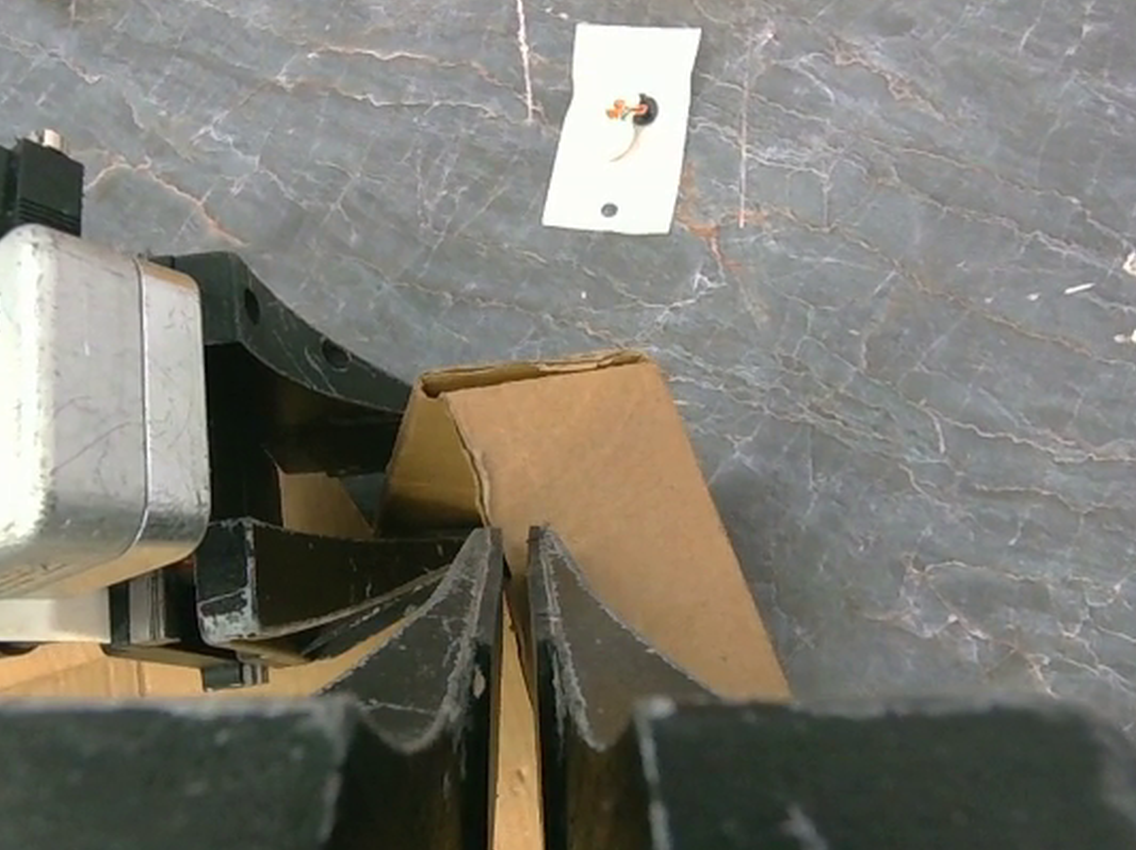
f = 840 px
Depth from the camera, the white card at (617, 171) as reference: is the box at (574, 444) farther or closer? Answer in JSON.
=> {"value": "closer"}
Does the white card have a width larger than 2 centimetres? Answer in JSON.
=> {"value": true}
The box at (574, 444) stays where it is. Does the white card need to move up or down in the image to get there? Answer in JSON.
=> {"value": "down"}
